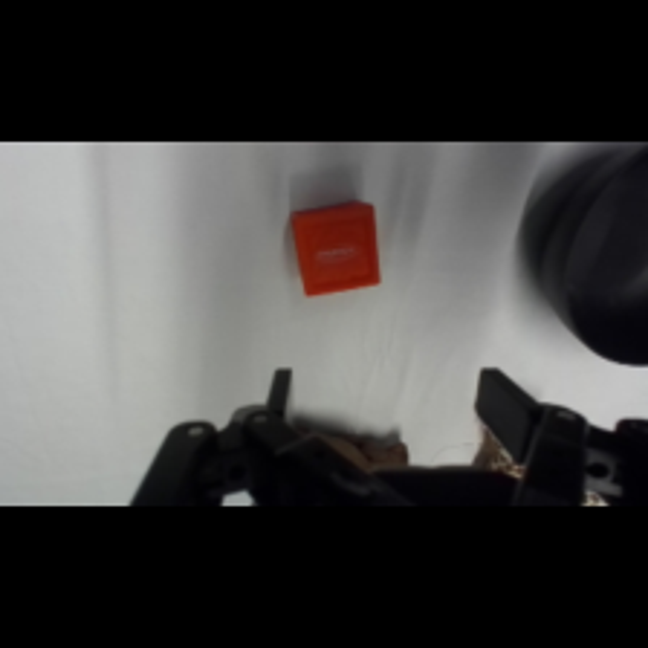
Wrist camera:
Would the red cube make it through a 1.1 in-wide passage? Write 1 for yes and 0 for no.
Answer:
0
